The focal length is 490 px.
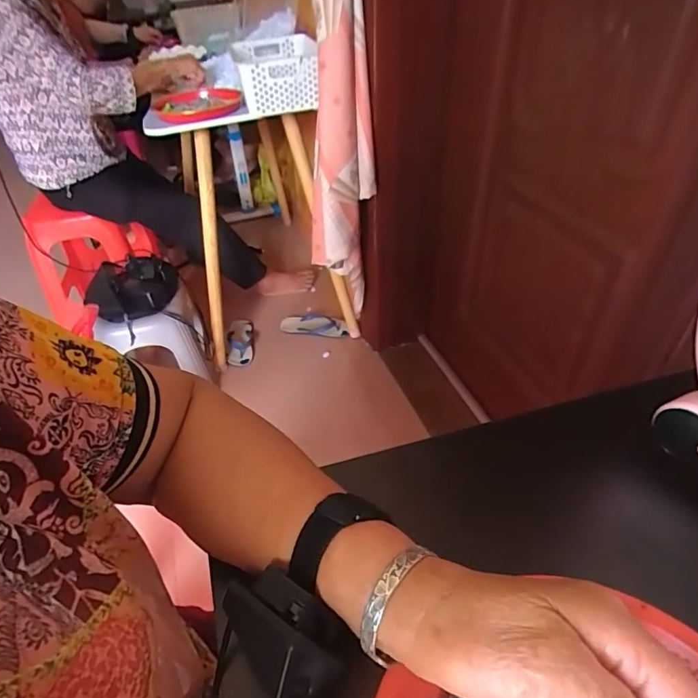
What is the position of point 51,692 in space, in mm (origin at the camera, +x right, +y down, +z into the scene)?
(-119, 138, 181)

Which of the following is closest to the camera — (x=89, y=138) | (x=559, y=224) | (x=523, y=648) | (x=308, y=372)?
(x=523, y=648)

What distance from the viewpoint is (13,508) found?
209mm

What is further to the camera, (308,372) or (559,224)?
(308,372)

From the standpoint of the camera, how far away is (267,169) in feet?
7.802

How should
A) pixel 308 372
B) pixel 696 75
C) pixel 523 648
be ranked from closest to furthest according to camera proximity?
1. pixel 523 648
2. pixel 696 75
3. pixel 308 372

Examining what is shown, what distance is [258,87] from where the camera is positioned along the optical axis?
1127 millimetres

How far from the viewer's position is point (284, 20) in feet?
4.626

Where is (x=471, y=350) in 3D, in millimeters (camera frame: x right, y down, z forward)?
(353, 7, 1468)

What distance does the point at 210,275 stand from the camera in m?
1.481

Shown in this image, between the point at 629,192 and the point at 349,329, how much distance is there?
101.3 cm

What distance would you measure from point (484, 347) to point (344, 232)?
1.668 feet

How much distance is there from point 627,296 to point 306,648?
899 millimetres

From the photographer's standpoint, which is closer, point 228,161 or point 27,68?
point 27,68

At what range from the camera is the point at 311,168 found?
1366mm

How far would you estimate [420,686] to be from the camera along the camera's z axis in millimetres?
244

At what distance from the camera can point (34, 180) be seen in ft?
4.330

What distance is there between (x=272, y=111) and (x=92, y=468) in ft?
3.653

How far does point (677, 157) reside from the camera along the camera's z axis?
719 millimetres

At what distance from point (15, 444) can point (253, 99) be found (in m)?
1.136

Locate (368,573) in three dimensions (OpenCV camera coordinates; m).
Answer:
(0.008, 0.101, 0.215)

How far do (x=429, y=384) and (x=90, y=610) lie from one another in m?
1.445

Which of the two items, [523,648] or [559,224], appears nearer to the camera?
[523,648]
